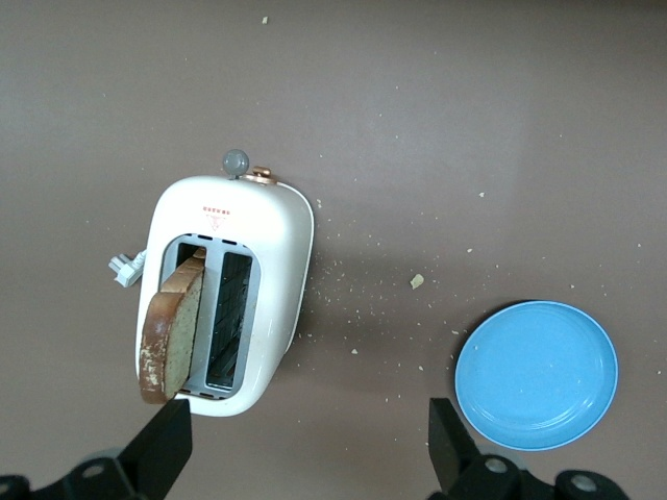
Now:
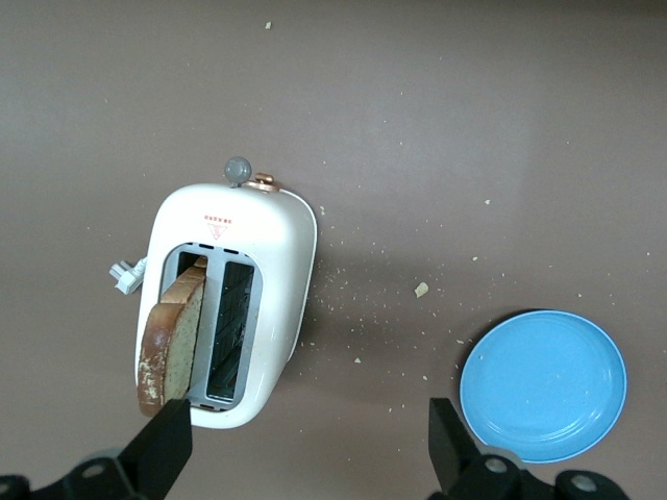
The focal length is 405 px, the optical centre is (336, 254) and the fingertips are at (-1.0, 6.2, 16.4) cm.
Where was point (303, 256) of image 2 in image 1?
[301, 248]
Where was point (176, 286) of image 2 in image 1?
[176, 276]
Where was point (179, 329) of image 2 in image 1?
[179, 318]
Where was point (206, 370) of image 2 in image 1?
[206, 359]
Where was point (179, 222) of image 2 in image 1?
[179, 213]
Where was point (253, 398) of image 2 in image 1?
[252, 387]
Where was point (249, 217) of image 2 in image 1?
[248, 208]
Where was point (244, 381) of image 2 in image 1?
[243, 370]
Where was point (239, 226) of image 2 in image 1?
[237, 217]
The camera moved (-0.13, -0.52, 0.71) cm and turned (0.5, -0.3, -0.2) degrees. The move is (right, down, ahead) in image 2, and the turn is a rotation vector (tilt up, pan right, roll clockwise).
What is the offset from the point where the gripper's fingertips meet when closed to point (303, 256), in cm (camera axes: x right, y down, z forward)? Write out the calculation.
Same point in image 1: (301, 248)
Lens distortion: small
With the camera's turn undone = (301, 248) rotated by (-0.5, 0.3, 0.2) degrees = (303, 251)
Shift in y = 251 − 256 = -5 px, too small to triangulate
Depth ≈ 40.8 cm
Right of the camera = (x − centre x) × depth / focal length = (303 − 336) × 40.8 / 405 = -3.3 cm
Down from the camera = (y − centre y) × depth / focal length = (256 − 254) × 40.8 / 405 = 0.2 cm
From the fingertips = (right, down, depth) − fingertips = (-3.3, 0.2, 40.8) − (-1.0, 6.2, 16.4) = (-2.3, -6.0, 24.4) cm
Between the fingers? no
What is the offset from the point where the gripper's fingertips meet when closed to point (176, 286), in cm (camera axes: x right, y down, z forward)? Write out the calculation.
Same point in image 1: (176, 276)
Lens distortion: small
With the camera's turn undone = (176, 276) rotated by (-0.5, 0.3, 0.2) degrees = (178, 279)
Shift in y = 279 − 286 = -7 px, too small to triangulate
Depth ≈ 32.0 cm
Right of the camera = (x − centre x) × depth / focal length = (176 − 336) × 32.0 / 405 = -12.6 cm
Down from the camera = (y − centre y) × depth / focal length = (286 − 254) × 32.0 / 405 = 2.5 cm
From the fingertips = (right, down, depth) − fingertips = (-12.6, 2.5, 32.0) − (-1.0, 6.2, 16.4) = (-11.6, -3.7, 15.6) cm
Between the fingers? no
